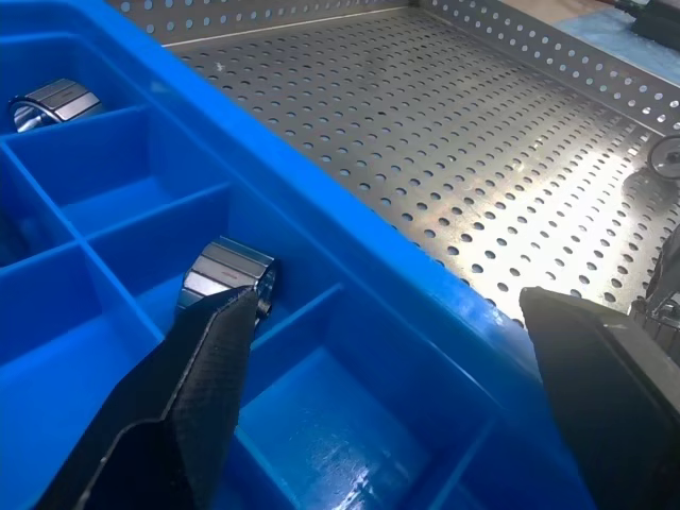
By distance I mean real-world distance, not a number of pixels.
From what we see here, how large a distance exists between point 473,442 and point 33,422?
12.3 centimetres

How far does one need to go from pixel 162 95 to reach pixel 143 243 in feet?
0.21

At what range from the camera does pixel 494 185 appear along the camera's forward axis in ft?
0.87

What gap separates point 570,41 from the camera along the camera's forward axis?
0.42m

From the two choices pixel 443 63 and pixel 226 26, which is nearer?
pixel 226 26

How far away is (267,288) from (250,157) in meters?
0.04

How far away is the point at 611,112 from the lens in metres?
0.40

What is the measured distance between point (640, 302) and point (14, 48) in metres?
0.32

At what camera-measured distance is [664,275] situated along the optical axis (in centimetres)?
23.1

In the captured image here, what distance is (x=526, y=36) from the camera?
437mm

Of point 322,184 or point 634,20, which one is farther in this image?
point 634,20

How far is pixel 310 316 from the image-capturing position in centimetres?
12.6

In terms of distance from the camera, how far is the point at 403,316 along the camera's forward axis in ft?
0.41

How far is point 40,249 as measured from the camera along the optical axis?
14.3 cm

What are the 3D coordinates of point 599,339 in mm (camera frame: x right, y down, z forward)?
(47, 15, 74)

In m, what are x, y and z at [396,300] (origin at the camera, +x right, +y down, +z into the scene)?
(0.017, 0.013, 0.124)

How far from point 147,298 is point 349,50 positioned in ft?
0.96

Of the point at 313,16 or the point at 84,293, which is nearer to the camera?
the point at 84,293

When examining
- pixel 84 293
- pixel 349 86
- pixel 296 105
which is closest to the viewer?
pixel 84 293

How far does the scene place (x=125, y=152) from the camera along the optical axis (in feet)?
0.58

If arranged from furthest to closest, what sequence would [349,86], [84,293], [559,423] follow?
[349,86] > [84,293] > [559,423]

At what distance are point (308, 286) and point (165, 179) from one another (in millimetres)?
88

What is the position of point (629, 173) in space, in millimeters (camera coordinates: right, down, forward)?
(229, -66, 326)
